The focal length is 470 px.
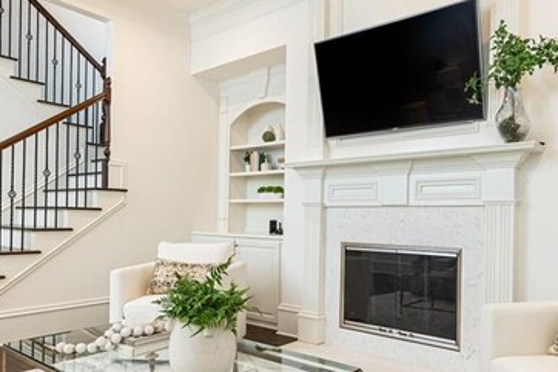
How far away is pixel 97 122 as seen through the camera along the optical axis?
5222 mm

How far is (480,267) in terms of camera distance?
2.87 meters

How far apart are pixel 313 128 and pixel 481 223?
1.57 m

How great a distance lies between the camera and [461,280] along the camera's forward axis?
9.72 ft

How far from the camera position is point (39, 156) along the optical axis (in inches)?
208

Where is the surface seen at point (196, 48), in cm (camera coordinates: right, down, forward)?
(-81, -138, 506)

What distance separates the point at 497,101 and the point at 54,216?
377 cm

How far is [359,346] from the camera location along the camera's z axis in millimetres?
3498

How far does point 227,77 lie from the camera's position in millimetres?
5173

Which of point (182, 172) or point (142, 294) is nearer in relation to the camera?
point (142, 294)

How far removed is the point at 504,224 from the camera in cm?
273

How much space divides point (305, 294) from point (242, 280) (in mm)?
538

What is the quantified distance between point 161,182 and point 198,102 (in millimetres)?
950

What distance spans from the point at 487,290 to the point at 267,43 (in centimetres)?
283

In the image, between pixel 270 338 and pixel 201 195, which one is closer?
pixel 270 338

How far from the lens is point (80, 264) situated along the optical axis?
4.20 m

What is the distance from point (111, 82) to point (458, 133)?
3083 mm

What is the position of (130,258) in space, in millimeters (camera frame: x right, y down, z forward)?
(-1336, 674, 4514)

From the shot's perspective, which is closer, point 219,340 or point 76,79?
point 219,340

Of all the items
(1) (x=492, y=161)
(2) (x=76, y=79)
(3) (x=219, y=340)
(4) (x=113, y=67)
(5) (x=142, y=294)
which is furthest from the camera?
(2) (x=76, y=79)

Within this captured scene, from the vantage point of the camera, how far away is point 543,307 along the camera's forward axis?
1975mm

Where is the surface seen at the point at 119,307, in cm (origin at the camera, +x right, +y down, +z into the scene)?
(-109, 85, 340)

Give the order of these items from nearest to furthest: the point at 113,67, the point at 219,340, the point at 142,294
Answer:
the point at 219,340 < the point at 142,294 < the point at 113,67
